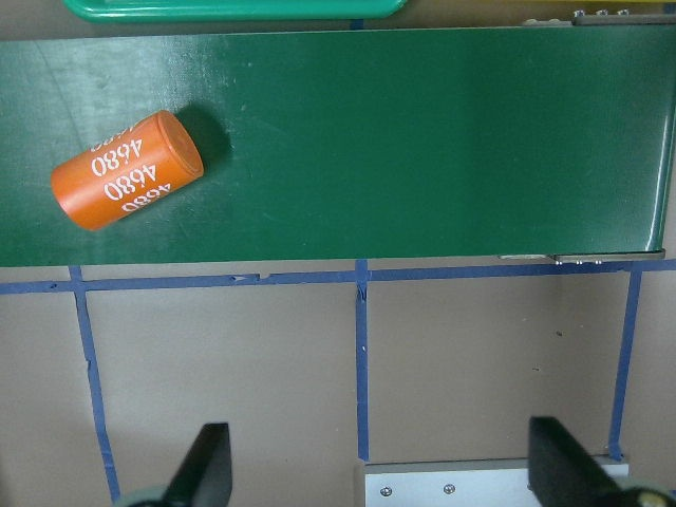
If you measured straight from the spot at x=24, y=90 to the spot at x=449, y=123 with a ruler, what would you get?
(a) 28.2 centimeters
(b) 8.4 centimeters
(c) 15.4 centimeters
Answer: (a) 28.2 centimeters
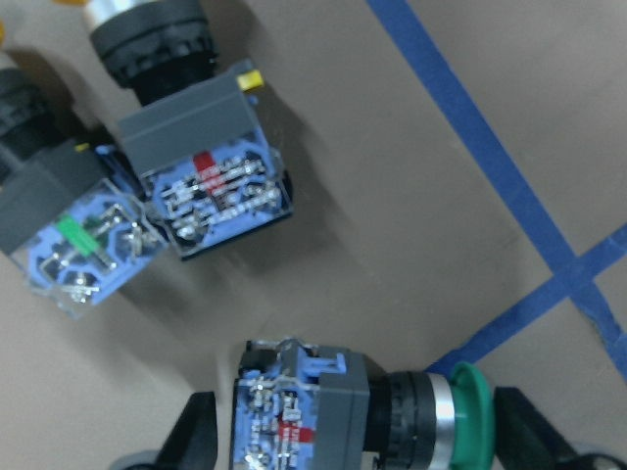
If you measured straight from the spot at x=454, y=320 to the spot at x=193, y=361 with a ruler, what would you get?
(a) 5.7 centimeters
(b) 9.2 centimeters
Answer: (b) 9.2 centimeters
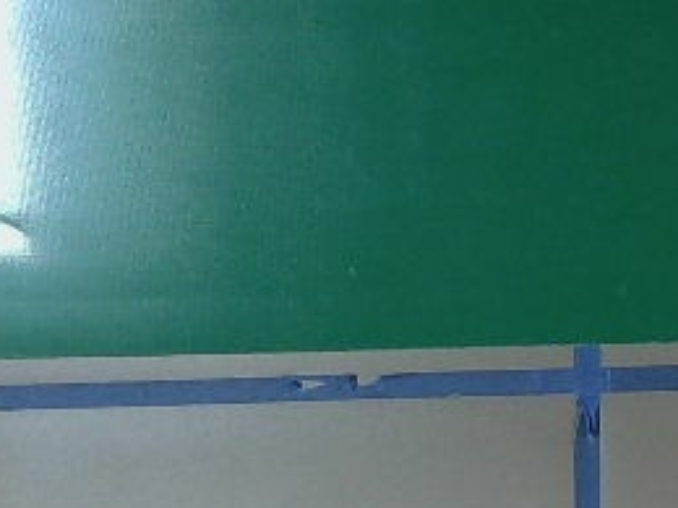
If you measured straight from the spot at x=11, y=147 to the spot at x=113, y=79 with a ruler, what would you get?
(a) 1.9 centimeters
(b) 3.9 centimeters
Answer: (b) 3.9 centimeters
